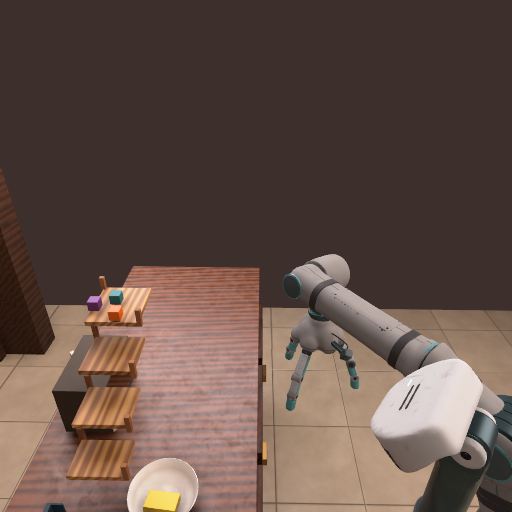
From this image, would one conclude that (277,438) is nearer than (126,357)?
No

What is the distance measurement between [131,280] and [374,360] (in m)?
1.69

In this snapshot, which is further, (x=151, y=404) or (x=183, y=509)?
(x=151, y=404)

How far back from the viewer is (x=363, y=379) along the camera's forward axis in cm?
257.5

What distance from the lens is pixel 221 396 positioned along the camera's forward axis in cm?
137.0

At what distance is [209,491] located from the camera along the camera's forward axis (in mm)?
1094

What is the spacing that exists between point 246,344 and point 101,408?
65.6 cm

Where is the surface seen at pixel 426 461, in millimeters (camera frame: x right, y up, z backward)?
(155, -186, -368)

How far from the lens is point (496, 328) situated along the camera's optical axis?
3.01 meters

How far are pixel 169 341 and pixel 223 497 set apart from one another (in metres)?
0.66

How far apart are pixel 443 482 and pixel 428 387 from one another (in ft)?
0.34

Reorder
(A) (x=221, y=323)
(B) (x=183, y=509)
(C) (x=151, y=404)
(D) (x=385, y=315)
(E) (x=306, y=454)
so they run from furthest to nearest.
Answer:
(E) (x=306, y=454) → (A) (x=221, y=323) → (C) (x=151, y=404) → (B) (x=183, y=509) → (D) (x=385, y=315)

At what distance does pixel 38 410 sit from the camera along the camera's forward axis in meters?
2.36

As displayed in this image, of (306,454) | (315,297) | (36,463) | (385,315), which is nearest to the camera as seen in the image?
(385,315)

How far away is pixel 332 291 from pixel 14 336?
2.61m

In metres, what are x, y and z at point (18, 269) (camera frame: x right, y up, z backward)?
(-1.429, -0.081, -2.444)

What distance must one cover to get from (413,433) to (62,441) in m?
1.19

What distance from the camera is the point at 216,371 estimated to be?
146.7 cm

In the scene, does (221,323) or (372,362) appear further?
(372,362)

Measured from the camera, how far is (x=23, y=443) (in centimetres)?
217.5

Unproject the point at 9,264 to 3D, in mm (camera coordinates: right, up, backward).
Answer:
(-1450, -50, -2389)

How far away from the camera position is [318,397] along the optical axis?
2.45 m

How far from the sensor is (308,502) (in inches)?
75.49
